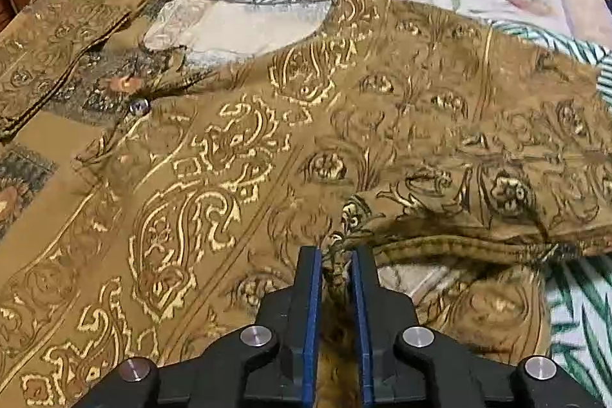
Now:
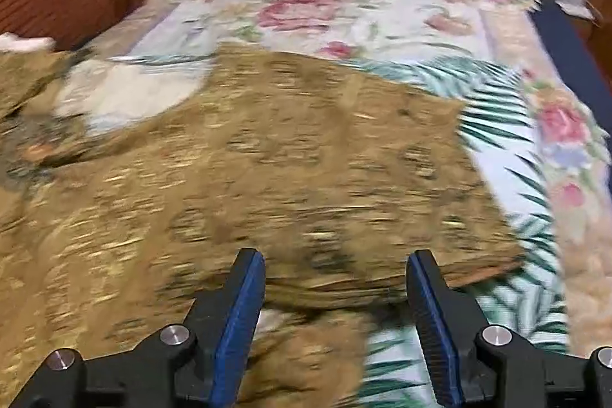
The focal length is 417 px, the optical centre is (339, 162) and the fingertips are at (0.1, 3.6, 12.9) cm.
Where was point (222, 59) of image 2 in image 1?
[340, 2]
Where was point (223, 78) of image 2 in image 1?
[343, 21]
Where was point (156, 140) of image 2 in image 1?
[272, 77]
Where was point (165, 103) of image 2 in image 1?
[279, 41]
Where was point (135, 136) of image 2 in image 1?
[246, 72]
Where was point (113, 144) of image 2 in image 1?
[220, 78]
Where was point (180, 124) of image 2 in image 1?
[300, 62]
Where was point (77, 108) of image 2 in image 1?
[173, 42]
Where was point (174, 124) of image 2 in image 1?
[293, 61]
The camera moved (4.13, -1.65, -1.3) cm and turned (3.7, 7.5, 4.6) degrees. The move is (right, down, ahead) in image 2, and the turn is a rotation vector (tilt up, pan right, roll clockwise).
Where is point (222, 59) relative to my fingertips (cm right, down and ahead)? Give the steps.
In image 1: (340, 2)
Lens distortion: too large to triangulate
Depth by eye ≈ 28.5 cm
Right of the camera ≈ -8.4 cm
Down from the camera ≈ -7.4 cm
Offset = (right, down, depth) − fingertips = (-8.4, -7.4, 28.5) − (0.1, 3.6, 12.9) = (-8.5, -11.0, 15.6) cm
Would closing now pinch that exact spot? no
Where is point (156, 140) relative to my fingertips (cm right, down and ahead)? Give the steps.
In image 1: (272, 77)
Lens distortion: too large to triangulate
Depth by eye ≈ 22.5 cm
Right of the camera ≈ -10.6 cm
Down from the camera ≈ -1.2 cm
Offset = (right, down, depth) − fingertips = (-10.6, -1.2, 22.5) − (0.1, 3.6, 12.9) = (-10.7, -4.8, 9.6) cm
Would closing now pinch that exact spot? no
